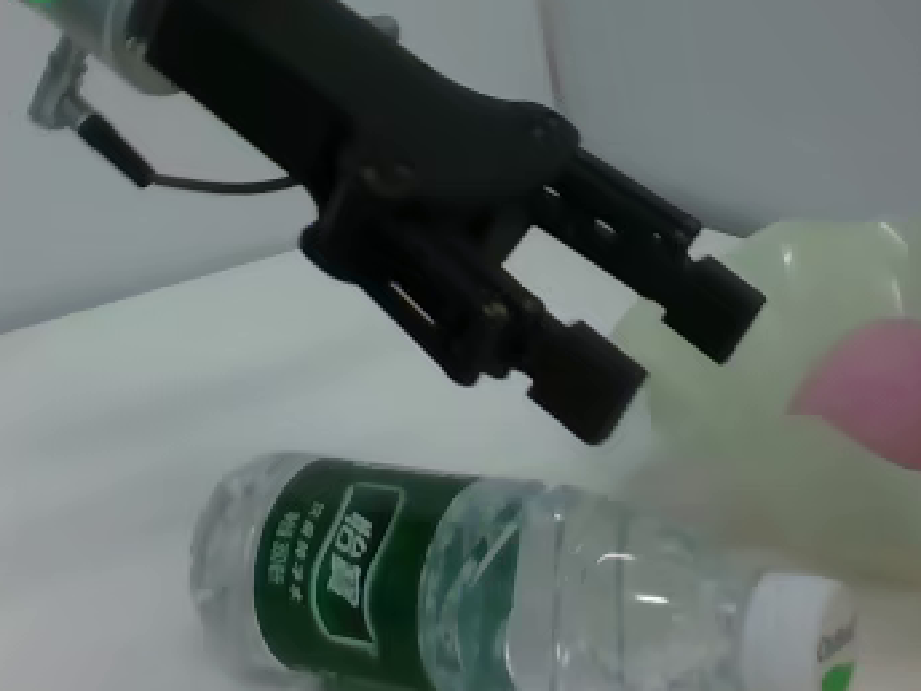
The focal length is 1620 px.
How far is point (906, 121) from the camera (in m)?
0.675
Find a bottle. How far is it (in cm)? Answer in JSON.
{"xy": [539, 606], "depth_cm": 39.2}
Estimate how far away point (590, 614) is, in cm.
38.9
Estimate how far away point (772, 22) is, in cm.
74.3
